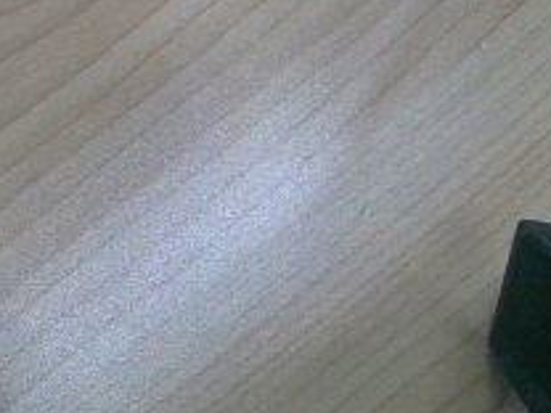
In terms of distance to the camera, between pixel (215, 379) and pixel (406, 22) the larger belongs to pixel (406, 22).
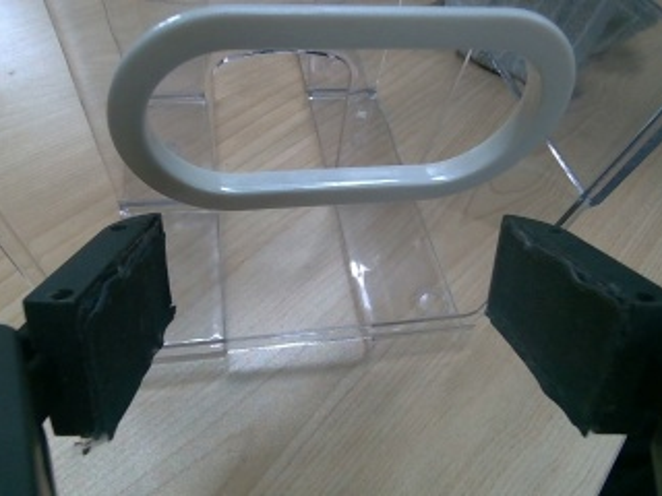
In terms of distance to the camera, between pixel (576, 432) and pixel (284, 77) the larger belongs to pixel (284, 77).
